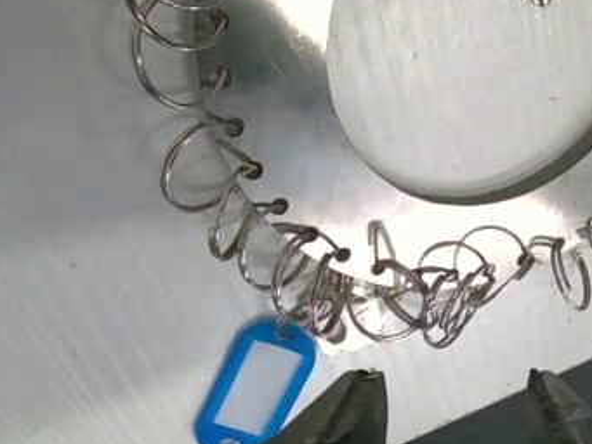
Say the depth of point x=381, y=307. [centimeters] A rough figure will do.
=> Approximately 21 centimetres
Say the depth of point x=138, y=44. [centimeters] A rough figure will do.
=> Approximately 16 centimetres
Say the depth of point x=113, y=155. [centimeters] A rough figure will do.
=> Approximately 17 centimetres
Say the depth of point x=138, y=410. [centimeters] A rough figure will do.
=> Approximately 21 centimetres
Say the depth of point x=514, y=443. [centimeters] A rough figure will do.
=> Approximately 26 centimetres
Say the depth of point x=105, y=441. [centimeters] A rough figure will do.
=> Approximately 21 centimetres
